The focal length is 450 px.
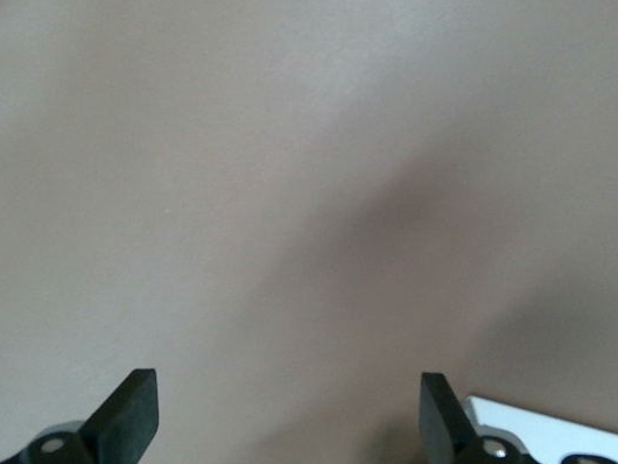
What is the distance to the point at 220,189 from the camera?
40.3cm

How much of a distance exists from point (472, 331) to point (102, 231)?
0.359m

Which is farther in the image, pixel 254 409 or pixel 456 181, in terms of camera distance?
pixel 254 409

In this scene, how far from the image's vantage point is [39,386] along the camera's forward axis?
1.654 ft

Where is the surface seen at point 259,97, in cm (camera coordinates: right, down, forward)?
(-4.1, -11.2, 37.3)

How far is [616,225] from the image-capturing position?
36.3cm

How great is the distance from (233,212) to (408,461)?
1.019 feet

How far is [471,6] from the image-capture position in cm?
32.9

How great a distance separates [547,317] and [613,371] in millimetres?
83

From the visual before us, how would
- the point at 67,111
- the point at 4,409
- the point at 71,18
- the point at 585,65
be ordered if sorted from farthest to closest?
1. the point at 4,409
2. the point at 67,111
3. the point at 71,18
4. the point at 585,65

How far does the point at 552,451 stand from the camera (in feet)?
1.266

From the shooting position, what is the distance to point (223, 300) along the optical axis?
438mm

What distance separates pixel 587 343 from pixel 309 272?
0.258 m

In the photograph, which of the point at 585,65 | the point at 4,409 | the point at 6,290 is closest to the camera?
the point at 585,65

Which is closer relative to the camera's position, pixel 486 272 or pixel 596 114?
pixel 596 114

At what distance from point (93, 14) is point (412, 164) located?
292 mm

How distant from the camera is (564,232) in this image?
371mm

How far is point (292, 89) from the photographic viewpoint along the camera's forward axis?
36.7cm

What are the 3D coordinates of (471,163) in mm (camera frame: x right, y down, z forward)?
(134, -56, 365)

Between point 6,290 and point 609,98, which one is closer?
point 609,98

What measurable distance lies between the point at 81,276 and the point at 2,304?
101mm

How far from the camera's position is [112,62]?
0.381 metres

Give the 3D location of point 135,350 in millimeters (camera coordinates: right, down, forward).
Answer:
(-178, 121, 470)
